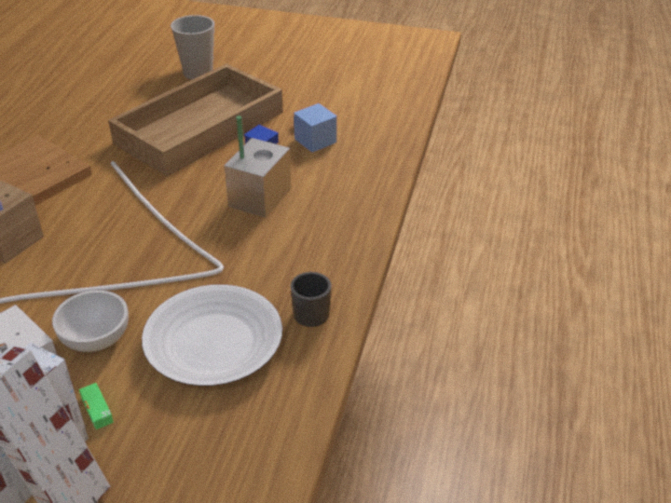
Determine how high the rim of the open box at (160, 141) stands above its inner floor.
~4 cm

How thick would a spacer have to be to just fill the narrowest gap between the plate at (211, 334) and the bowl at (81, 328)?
~2 cm

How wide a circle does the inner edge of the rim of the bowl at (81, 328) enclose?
~8 cm

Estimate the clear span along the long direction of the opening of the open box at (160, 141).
~23 cm

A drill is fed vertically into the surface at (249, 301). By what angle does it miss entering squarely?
~28°

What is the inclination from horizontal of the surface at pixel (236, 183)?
~90°

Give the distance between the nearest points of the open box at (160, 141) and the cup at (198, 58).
~5 cm

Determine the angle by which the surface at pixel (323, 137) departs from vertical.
~0°

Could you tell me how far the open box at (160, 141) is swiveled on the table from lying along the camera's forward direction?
~41°

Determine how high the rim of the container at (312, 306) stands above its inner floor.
~4 cm

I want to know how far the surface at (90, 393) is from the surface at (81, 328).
~12 cm

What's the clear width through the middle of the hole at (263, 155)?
~3 cm

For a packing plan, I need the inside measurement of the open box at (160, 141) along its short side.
~12 cm

